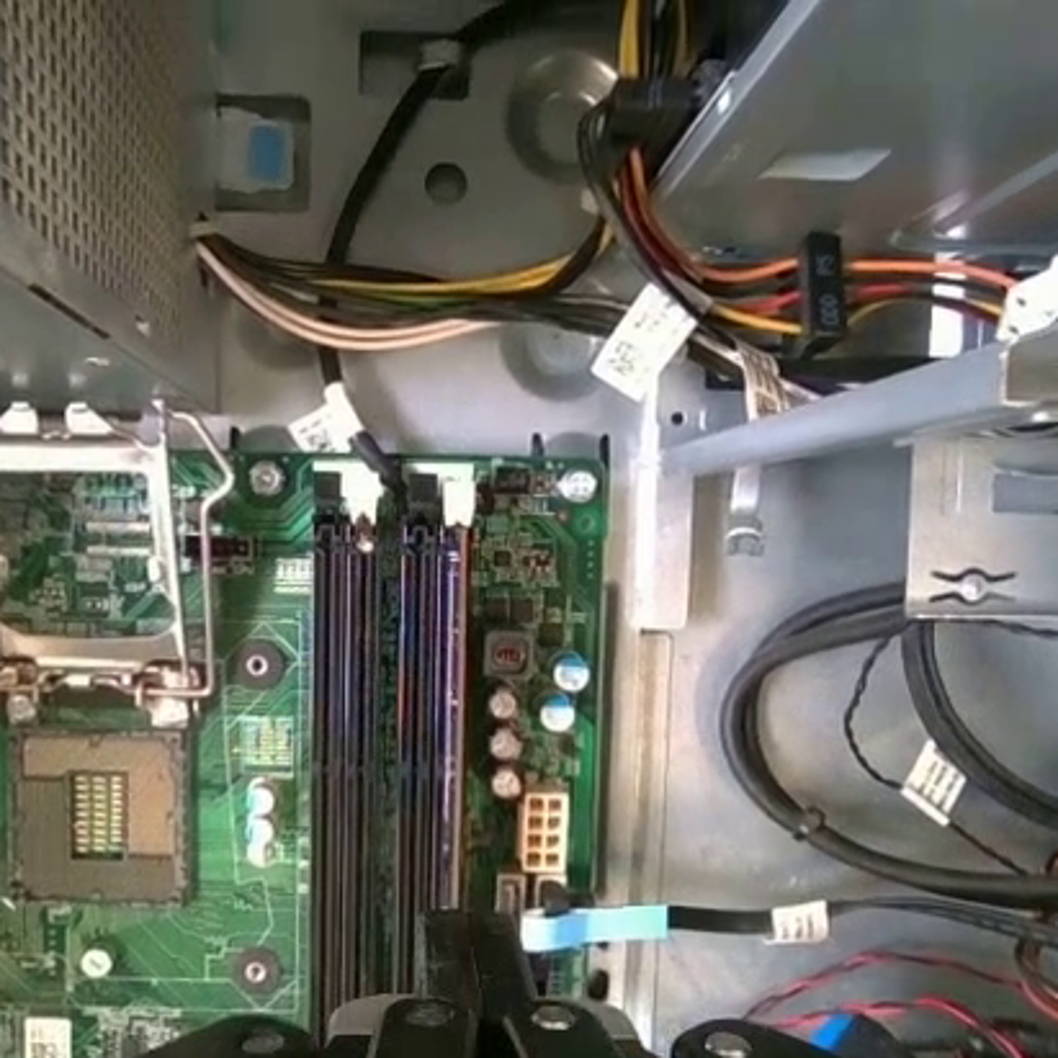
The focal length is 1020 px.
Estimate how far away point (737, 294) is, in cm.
21.3
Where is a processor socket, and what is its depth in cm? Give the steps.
Pixel: (93, 812)
Opposite edges: (16, 817), (184, 817)
Size in pixels = 184 - 16 = 168 px
Actual size ≈ 4.0 cm
Depth = focal length · actual size / size in pixels = 1020 · 4.0 / 168 = 24.3 cm
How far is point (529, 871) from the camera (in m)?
0.235
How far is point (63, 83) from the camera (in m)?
0.129
